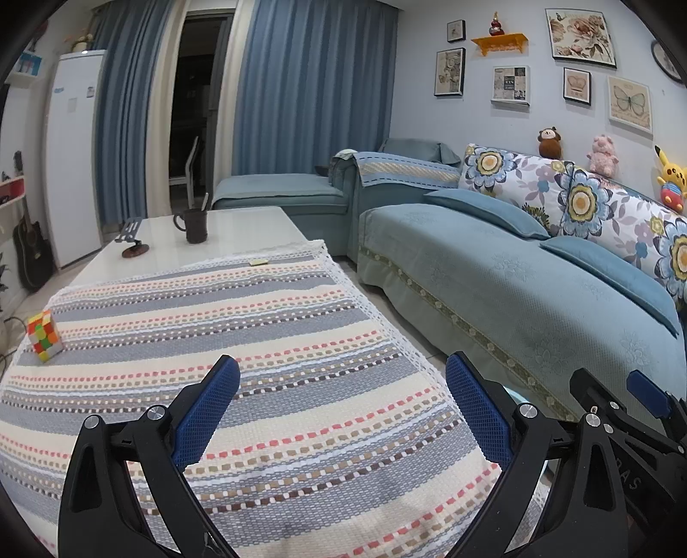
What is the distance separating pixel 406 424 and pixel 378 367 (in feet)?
0.29

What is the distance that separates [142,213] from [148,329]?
2115mm

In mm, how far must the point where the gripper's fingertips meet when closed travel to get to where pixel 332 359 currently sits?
206

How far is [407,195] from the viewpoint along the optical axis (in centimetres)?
128.3

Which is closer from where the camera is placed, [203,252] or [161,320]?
[161,320]

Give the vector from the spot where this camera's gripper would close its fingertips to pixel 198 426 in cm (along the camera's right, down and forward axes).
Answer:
(-4.6, 1.1, -6.4)

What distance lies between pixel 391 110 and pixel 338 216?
5.598 feet

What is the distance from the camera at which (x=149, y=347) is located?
0.29 metres

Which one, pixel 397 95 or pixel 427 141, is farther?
pixel 397 95

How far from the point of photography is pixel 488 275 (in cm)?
65.9

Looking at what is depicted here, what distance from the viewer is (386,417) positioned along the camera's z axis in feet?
0.82

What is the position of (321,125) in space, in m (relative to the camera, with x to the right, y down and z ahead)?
(-0.198, -1.442, 2.085)

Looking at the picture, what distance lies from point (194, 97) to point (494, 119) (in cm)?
282.5

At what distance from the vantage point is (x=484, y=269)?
26.57 inches

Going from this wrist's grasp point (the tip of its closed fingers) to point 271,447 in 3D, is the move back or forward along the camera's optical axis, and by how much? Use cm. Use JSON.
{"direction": "forward", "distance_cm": 7.5}

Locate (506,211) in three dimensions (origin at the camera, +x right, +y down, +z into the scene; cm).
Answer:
(70.1, -31.2, 95.0)

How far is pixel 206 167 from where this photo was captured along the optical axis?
1995 mm

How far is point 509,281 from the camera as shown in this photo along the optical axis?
0.60 metres

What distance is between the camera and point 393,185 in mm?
1235

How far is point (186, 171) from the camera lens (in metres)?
2.56

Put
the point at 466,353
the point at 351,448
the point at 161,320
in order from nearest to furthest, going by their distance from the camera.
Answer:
the point at 351,448 < the point at 161,320 < the point at 466,353

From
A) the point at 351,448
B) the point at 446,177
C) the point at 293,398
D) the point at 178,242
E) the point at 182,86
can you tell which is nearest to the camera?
the point at 351,448

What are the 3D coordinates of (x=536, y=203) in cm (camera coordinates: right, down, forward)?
(88.7, -37.2, 93.7)

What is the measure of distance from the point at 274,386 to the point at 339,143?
2.42 metres

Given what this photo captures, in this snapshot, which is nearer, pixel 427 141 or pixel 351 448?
pixel 351 448

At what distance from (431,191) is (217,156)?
1737 millimetres

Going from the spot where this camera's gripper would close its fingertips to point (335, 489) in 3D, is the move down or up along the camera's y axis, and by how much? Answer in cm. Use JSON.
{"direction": "down", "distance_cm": 13.9}
